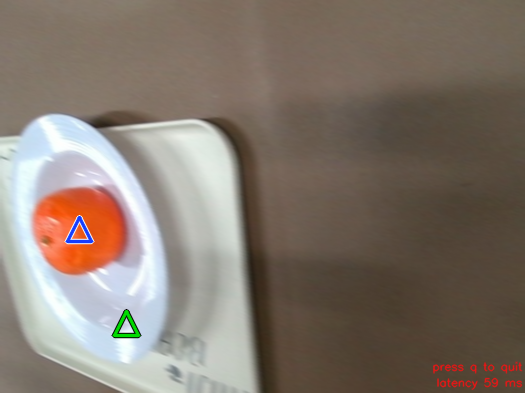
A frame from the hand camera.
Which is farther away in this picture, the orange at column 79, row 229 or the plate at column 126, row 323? plate
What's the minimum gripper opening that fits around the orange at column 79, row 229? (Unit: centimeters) 7.3
